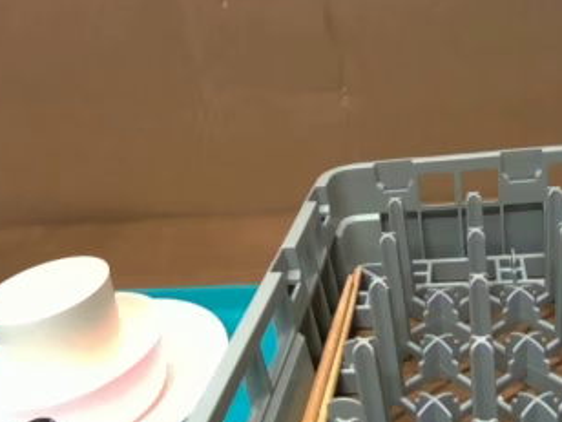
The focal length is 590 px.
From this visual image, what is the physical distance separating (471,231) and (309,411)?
195mm

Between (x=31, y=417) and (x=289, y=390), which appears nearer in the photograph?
(x=289, y=390)

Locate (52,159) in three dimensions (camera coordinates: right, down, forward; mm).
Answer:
(-268, -59, 736)

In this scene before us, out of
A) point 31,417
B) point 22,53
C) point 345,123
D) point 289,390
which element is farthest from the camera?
point 22,53

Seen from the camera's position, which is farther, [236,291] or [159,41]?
[159,41]

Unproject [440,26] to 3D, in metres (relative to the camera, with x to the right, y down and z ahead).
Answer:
(0.148, -0.169, 0.537)

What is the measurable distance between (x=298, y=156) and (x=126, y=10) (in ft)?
0.739

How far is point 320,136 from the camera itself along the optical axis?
2.024 feet

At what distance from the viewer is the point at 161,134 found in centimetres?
67.4

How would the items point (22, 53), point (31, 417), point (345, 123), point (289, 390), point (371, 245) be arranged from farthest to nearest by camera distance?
point (22, 53), point (345, 123), point (371, 245), point (31, 417), point (289, 390)

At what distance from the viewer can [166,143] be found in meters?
0.676

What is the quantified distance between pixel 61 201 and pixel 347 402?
54.1 centimetres

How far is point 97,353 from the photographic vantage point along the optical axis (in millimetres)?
365

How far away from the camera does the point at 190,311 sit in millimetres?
456

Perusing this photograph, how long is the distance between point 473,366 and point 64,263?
26.9 cm

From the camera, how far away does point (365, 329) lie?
0.425 metres

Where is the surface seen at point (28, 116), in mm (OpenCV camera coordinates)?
(-287, -108, 720)

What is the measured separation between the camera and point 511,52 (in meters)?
0.527

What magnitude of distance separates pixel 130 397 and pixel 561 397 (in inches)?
9.87

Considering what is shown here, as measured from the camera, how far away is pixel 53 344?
35.4 cm

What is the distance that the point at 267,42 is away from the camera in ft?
1.945

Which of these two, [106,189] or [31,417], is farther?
[106,189]

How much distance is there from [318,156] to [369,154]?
0.054 meters
